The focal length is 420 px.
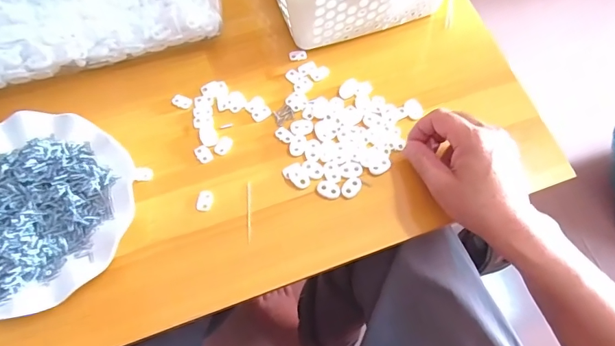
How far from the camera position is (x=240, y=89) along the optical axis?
45.1cm

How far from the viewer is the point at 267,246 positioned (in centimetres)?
38.9

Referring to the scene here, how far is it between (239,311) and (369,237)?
0.553 meters

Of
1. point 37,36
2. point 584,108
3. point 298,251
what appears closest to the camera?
point 298,251

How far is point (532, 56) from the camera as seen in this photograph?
159.9 centimetres

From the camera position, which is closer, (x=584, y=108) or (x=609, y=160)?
(x=609, y=160)

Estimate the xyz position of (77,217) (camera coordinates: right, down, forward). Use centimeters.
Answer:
(-20.4, 4.0, 38.3)

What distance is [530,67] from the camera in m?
1.617

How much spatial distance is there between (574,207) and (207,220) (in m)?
0.864

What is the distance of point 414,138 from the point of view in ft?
1.317

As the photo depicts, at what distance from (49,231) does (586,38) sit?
1.651 metres

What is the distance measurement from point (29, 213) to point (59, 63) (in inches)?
5.99

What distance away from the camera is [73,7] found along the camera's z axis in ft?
1.462

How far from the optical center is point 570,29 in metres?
1.446

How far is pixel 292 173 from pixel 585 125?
1.515 meters

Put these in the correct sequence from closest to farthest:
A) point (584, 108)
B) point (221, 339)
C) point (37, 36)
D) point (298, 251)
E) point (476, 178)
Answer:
point (476, 178), point (298, 251), point (37, 36), point (221, 339), point (584, 108)

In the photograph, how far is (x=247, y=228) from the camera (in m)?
0.396

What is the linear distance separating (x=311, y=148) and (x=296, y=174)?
3.3 centimetres

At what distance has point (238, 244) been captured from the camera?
0.388 metres

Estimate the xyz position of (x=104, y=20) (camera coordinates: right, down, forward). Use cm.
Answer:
(-20.6, -15.5, 44.3)

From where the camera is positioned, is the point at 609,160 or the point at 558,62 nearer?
the point at 609,160

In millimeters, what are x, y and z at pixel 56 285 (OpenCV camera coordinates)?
(-209, 94, 359)

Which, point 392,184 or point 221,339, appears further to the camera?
point 221,339
